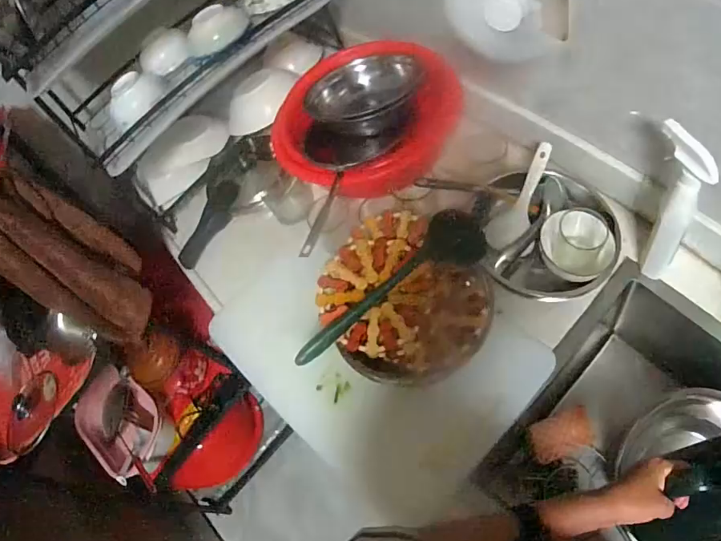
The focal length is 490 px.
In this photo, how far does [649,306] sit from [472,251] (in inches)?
12.71

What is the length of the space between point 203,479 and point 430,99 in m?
1.17

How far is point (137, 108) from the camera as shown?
71.7 centimetres

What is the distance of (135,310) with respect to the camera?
747 mm

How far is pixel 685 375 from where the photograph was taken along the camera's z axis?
0.66 meters

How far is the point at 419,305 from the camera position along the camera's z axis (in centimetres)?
63.9

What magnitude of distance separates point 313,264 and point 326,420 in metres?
0.26

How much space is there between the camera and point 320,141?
80.4 cm

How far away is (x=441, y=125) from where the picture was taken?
2.536 feet

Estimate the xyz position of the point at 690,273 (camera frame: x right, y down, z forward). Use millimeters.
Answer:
(487, 1, 612)

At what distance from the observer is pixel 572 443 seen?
0.69 metres

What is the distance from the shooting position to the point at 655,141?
22.07 inches

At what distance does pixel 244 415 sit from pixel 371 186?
0.84 meters

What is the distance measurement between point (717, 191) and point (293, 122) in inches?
26.14

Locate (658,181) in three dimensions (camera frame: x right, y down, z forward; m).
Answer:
(0.428, -0.135, 0.614)

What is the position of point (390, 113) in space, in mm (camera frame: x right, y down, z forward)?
(44, -258, 783)

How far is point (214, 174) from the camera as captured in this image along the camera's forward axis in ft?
3.06

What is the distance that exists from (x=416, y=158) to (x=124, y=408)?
0.93 meters
